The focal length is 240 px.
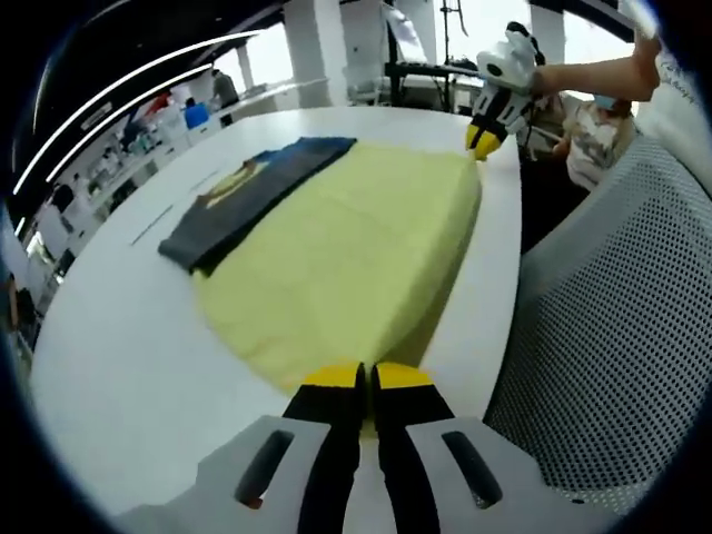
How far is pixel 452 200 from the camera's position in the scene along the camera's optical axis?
0.239m

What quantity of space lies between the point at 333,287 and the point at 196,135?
2.489 m

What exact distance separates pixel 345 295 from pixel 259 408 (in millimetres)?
105

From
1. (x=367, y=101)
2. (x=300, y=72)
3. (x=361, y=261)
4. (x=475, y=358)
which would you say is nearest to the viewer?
(x=475, y=358)

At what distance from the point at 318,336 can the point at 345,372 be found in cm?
6.2

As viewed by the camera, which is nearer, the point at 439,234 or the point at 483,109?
the point at 439,234

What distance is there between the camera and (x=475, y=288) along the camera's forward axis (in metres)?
0.171

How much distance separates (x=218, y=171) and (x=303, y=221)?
1.131 ft

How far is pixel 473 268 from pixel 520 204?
0.447 ft

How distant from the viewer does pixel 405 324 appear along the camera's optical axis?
15.4 cm

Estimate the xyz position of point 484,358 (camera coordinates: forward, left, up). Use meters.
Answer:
(0.134, -0.078, -0.064)

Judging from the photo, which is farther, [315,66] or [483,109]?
[315,66]

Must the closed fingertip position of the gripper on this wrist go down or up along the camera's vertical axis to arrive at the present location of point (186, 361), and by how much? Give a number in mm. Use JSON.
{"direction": "down", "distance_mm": 33}

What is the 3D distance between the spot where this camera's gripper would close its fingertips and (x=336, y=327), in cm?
4.0

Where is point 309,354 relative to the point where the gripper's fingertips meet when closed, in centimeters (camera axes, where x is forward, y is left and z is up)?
(2.4, 3.6, -1.1)

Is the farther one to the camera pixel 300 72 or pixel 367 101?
pixel 300 72

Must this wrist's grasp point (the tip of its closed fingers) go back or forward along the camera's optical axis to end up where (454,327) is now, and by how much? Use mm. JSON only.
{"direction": "forward", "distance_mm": 28}

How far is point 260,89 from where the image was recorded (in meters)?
3.229

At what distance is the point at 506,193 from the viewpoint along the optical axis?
25.6cm

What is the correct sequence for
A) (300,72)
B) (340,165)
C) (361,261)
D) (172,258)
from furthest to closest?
(300,72) > (340,165) > (172,258) > (361,261)

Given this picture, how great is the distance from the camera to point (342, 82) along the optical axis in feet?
11.107

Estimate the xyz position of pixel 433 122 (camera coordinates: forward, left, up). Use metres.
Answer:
(0.464, -0.155, 0.324)

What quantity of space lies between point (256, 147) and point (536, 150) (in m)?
1.372

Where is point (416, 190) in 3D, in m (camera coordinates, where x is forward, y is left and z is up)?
(0.262, -0.058, 0.083)

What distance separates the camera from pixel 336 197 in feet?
0.885

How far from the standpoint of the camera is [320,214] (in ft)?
0.824

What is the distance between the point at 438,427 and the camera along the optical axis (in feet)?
0.186
